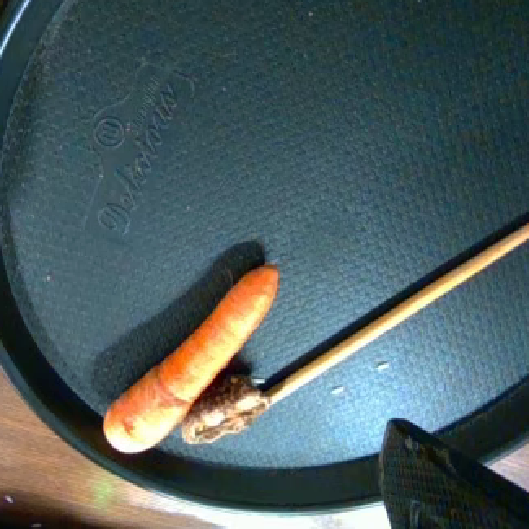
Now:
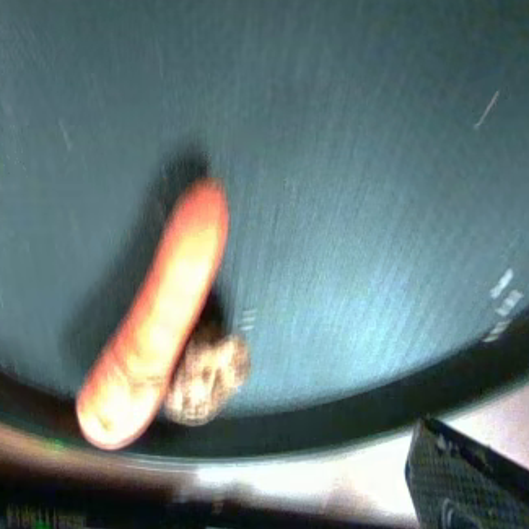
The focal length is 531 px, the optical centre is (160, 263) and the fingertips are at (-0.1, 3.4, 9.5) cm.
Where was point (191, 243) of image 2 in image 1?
[244, 304]
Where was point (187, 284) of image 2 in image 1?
[237, 336]
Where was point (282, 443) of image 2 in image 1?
[281, 500]
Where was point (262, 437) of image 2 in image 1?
[265, 492]
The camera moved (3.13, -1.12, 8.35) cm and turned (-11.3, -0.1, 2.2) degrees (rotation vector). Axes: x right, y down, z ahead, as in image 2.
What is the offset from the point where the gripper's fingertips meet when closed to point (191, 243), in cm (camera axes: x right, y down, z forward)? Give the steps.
Match in image 1: (244, 304)
Lens distortion: small
Without the rotation = (244, 304) rotated by (11.3, 0.1, -2.2) degrees = (245, 196)
Disparity in x = 245 - 191 = 54 px
Pixels from centre = 245 - 160 = 85 px
Depth = (focal length × move right - pixels from centre × move ahead) / disparity = (531 × 3.13 - 85 × 8.35) / 54 = (1662.03 - 709.75) / 54 = 952.28 / 54 = 17.6 cm
Right of the camera = (x - centre x) × depth / focal length = (191 - 160) × 17.6 / 531 = 1.0 cm
Down from the camera = (y - centre y) × depth / focal length = (243 - 263) × 17.6 / 531 = -0.7 cm
Offset = (right, down, depth) - fingertips = (1.0, -0.7, 17.6) - (-0.1, 3.4, 9.5) = (1.1, -4.1, 8.1) cm
Is that point where the fingertips would close? no
